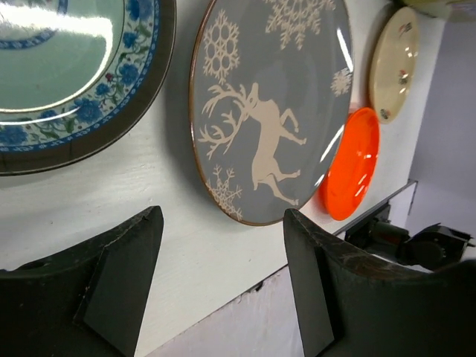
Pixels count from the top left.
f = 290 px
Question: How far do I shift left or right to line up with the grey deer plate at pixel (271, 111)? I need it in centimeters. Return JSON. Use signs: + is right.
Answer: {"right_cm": 3.8}

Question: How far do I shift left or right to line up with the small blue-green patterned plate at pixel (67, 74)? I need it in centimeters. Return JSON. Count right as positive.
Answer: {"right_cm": -7.4}

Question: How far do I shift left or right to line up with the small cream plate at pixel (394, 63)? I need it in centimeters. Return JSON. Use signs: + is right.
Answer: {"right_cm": 24.1}

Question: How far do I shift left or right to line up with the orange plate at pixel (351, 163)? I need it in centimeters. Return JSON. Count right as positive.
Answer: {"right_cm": 16.8}

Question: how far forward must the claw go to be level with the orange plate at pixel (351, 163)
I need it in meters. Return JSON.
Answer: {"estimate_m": 0.193}

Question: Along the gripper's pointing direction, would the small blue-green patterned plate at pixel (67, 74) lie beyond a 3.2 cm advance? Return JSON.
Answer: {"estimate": true}

